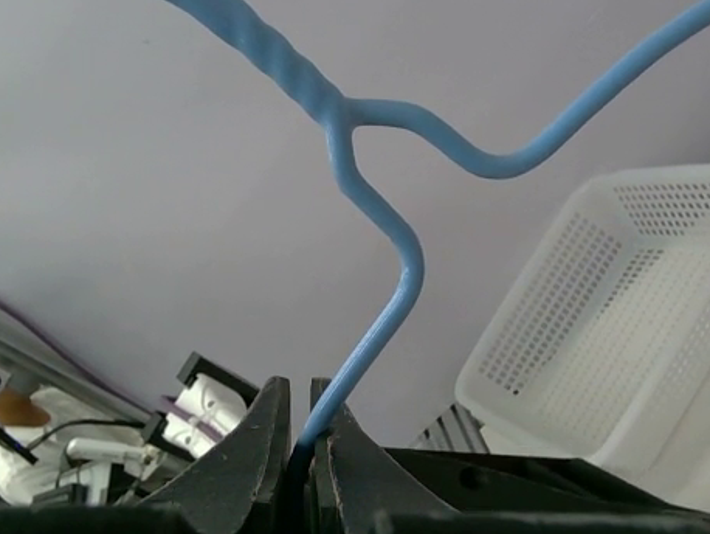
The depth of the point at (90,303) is 31 inches.
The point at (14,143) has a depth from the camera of 28 inches.
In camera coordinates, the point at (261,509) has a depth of 3 inches.
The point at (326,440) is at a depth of 4 inches.
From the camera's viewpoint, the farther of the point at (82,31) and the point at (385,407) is the point at (385,407).
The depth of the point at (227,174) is 30 inches.
